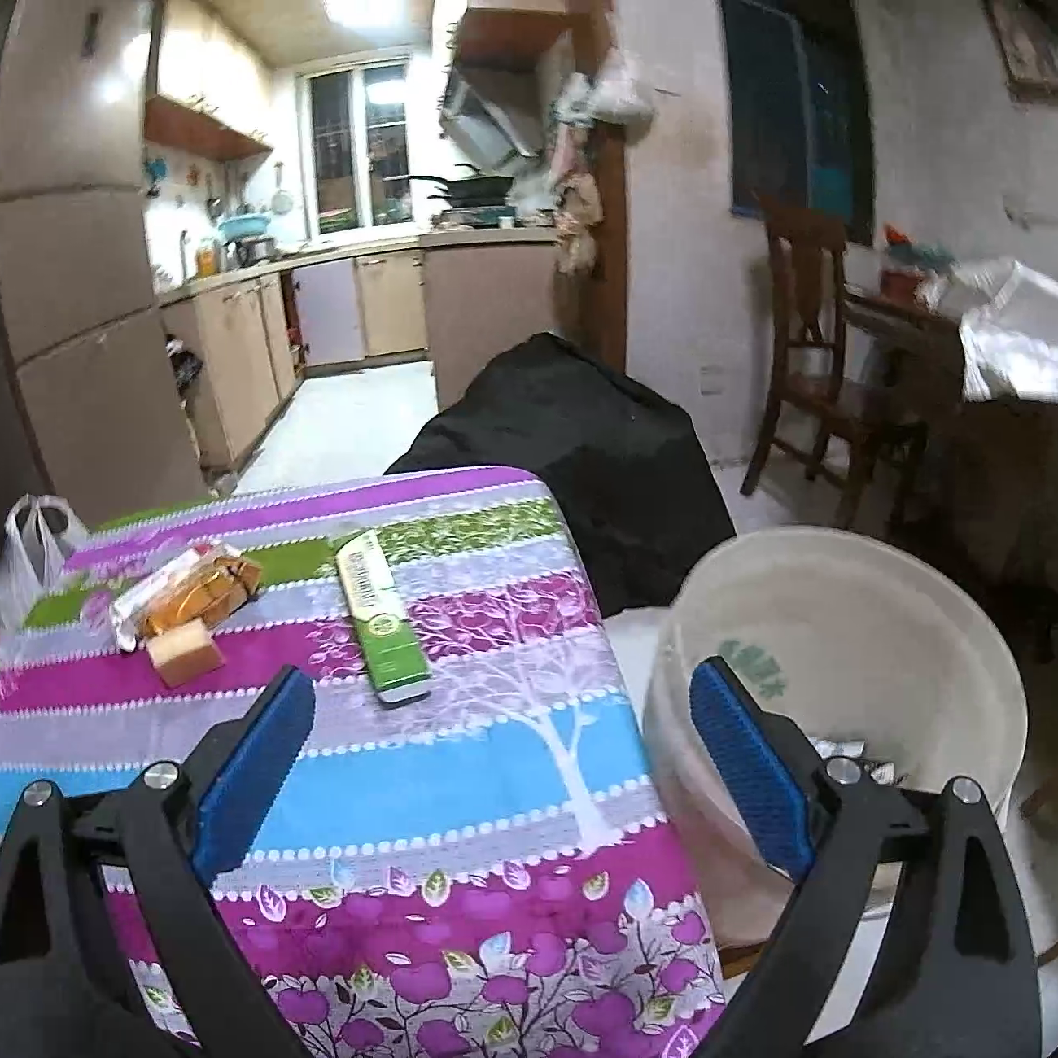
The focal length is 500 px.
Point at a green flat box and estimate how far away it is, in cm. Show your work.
Location: (381, 620)
Opposite edges: (353, 628), (405, 611)
Size in the image = sqrt((405 - 353)^2 + (628 - 611)^2) = 55 px
Physical size ≈ 3.6 cm
Distance = focal length * physical size / size in the image = 500 * 3.6 / 55 = 32.7 cm
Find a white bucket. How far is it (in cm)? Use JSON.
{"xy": [844, 641], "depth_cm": 32.8}
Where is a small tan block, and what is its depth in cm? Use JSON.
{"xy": [185, 659], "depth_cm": 28.8}
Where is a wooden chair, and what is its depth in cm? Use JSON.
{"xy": [834, 394], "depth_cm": 114.7}
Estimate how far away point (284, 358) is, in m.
2.400
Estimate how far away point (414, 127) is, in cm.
249.7
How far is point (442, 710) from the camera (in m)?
0.284
